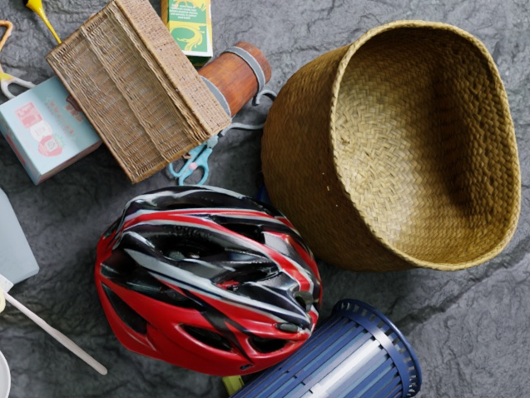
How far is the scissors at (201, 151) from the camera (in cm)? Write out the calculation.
Edges: (165, 170), (229, 129)
Actual span parallel to the image plane ≈ 10.0 cm
Span in pixels = √((229 - 165)² + (170 - 129)²) = 76 px
Focal length ≈ 760 px
Depth = focal length × actual span / span in pixels = 760 × 10.0 / 76 = 100.0 cm
